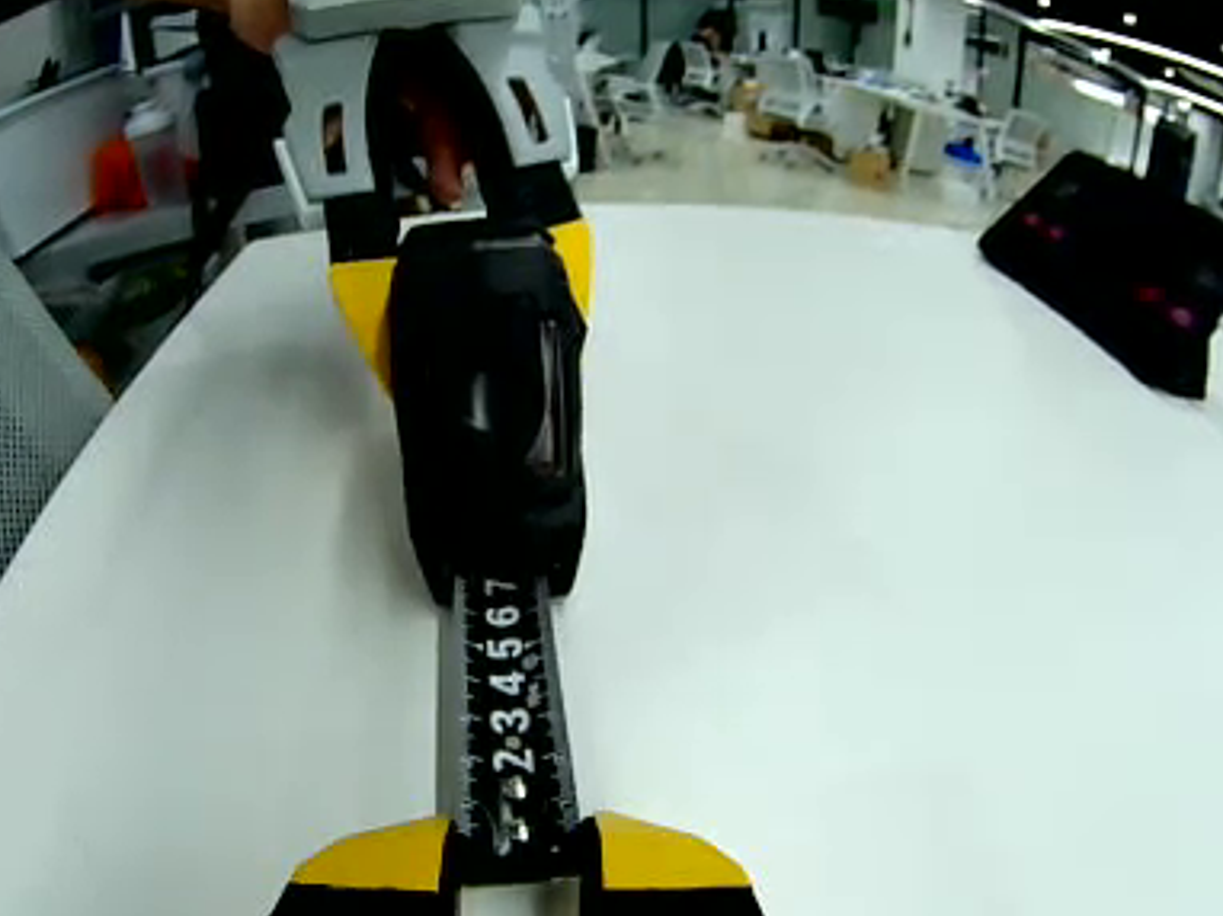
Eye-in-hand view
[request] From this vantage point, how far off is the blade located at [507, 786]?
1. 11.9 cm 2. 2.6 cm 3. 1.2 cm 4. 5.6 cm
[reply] 1. 11.9 cm
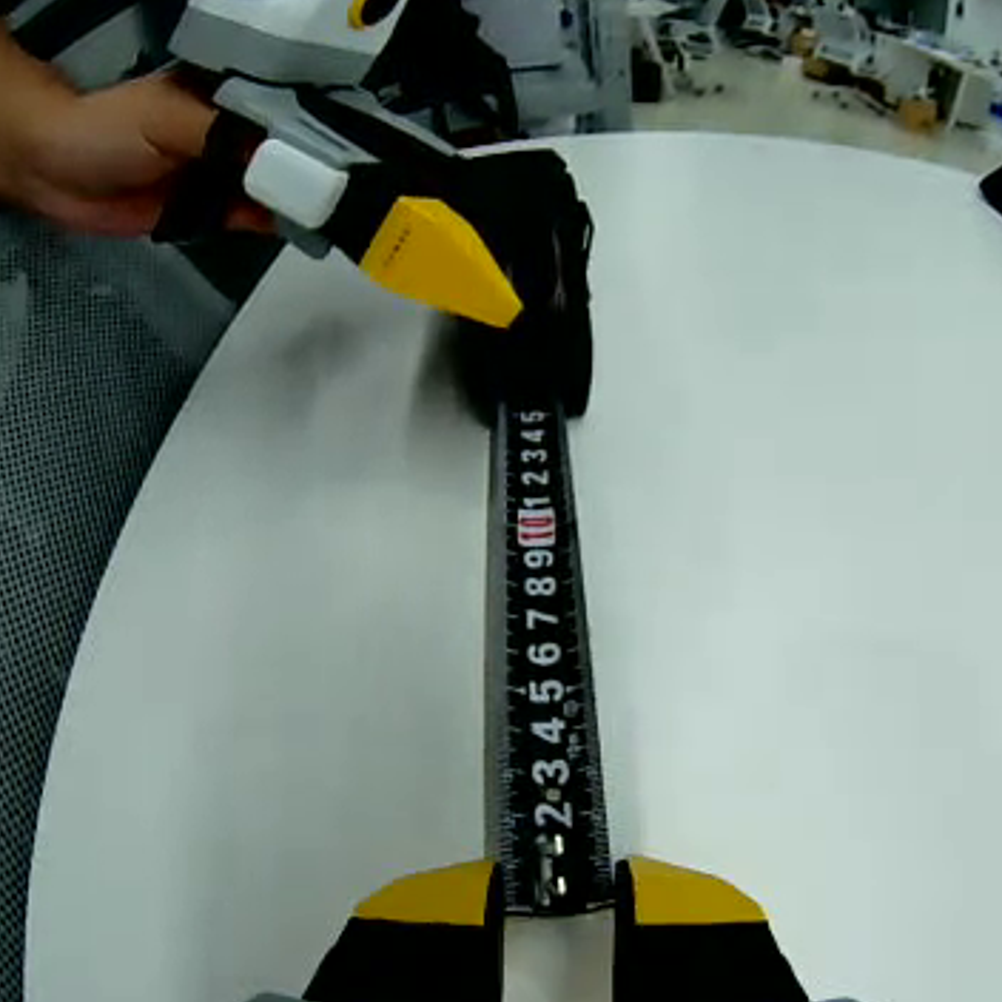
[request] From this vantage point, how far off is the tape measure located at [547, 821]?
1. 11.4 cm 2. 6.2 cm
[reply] 1. 11.4 cm
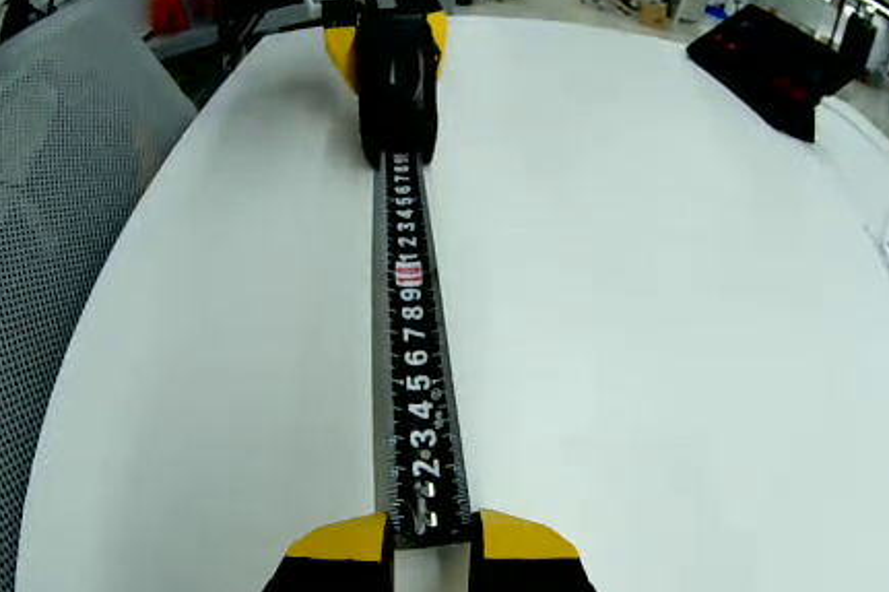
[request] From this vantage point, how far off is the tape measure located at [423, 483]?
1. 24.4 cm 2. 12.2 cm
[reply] 2. 12.2 cm
